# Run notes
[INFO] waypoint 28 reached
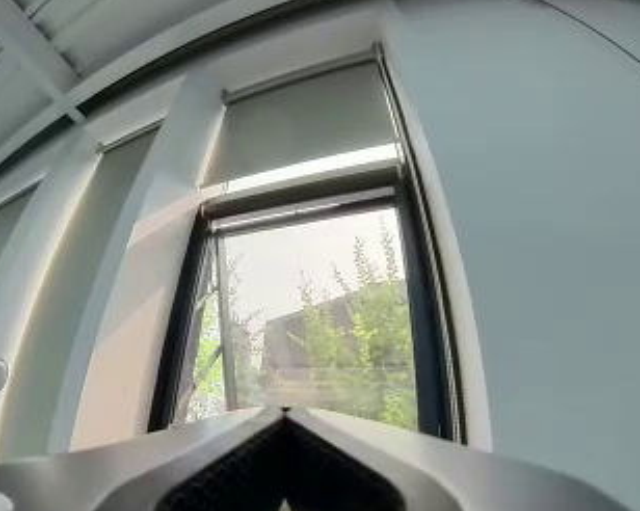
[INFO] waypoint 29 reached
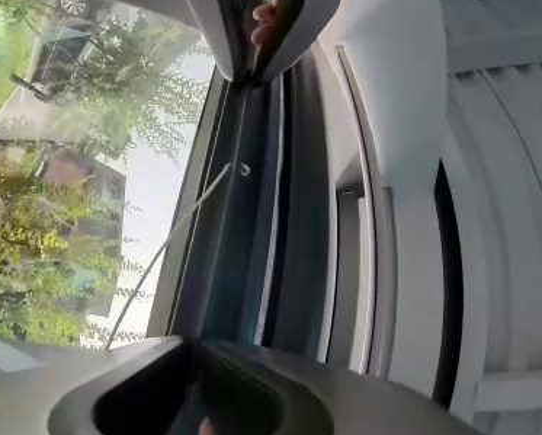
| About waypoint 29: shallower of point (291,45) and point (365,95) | point (291,45) |
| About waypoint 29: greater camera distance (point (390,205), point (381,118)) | point (390,205) |
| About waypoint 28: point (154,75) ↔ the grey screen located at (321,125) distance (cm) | 108 |
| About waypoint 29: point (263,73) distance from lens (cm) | 15 |
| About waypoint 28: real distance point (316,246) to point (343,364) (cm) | 41 |
